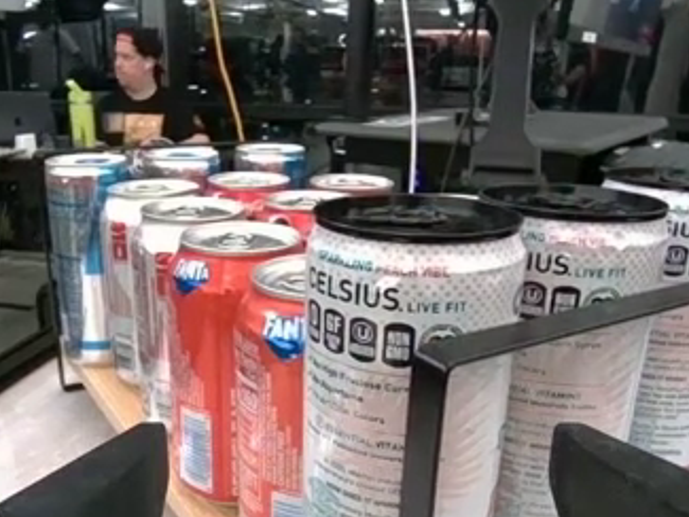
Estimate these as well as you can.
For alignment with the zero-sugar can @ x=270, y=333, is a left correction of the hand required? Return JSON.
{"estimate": true}
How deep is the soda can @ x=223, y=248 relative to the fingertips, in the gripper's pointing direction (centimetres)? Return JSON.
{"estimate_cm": 17.9}
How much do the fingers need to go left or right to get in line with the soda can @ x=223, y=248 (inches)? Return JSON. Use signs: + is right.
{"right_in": -1.5}
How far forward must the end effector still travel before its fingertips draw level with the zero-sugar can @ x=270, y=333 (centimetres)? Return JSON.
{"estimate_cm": 11.8}
